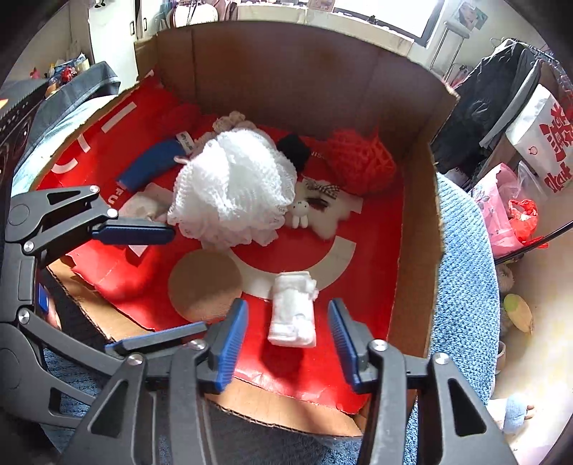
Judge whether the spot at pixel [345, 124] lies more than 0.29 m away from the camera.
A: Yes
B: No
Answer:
B
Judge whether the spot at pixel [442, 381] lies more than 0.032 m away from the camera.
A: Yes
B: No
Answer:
A
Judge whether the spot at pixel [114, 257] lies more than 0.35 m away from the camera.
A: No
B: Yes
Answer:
A
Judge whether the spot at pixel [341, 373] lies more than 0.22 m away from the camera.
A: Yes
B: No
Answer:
B
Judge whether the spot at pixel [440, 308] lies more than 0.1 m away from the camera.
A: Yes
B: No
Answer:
A
